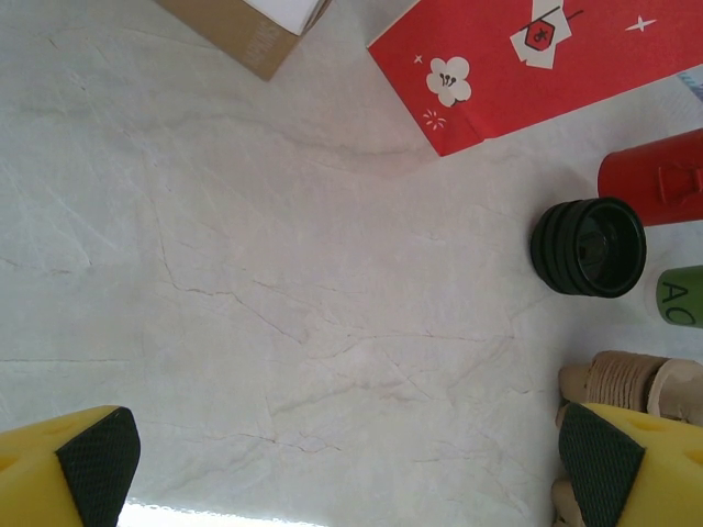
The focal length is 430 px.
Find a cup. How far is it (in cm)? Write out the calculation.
Location: (655, 176)
Opposite edges: (648, 144), (658, 224)
Apparent size = sqrt((658 - 648)^2 + (224 - 144)^2) = 81 px
Actual size ≈ 8.4 cm
Depth = focal length * actual size / apparent size = 430 * 8.4 / 81 = 44.6 cm
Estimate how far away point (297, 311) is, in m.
0.300
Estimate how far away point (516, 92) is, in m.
0.279
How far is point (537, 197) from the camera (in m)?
0.426
